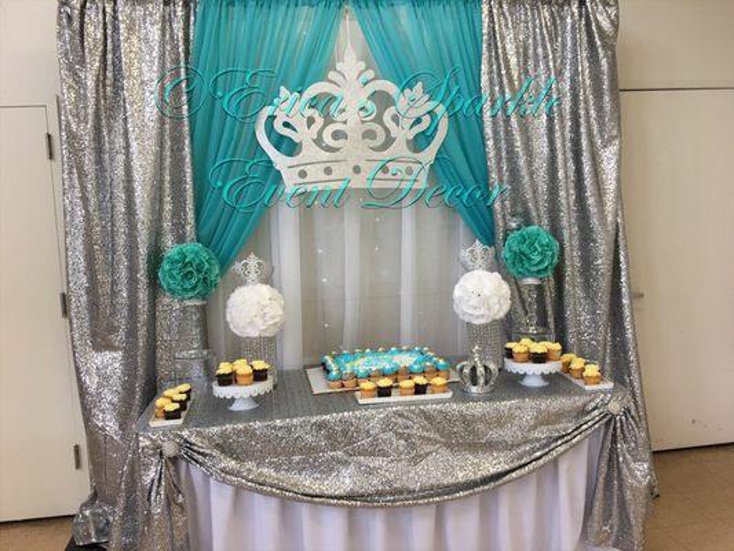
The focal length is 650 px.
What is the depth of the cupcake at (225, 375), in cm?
218.6
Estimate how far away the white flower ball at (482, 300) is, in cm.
241.6
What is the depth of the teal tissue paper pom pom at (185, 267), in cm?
234.6
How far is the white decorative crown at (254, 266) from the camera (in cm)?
245.5
